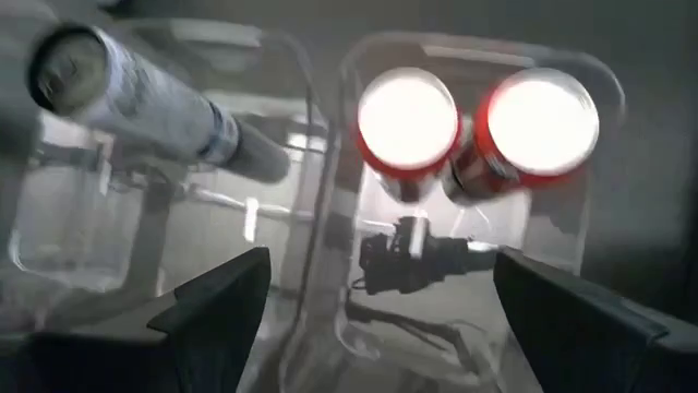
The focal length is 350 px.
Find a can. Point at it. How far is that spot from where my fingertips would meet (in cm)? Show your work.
Where the fingertips would meet: pixel (384, 258), depth ≈ 10.9 cm
Can: pixel (529, 143), depth ≈ 19.0 cm
Ahead = object depth − fingertip depth = 19.0 − 10.9 = 8.1 cm
Right of the fingertips ≈ 8.7 cm
Down from the fingertips ≈ -4.8 cm
Total distance = √(ahead² + right² + down²) = √(8.1² + 8.7² + (-4.8)²) = 12.8 cm
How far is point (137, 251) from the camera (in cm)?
36.2
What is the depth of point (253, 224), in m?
0.344
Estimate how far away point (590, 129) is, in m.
0.185
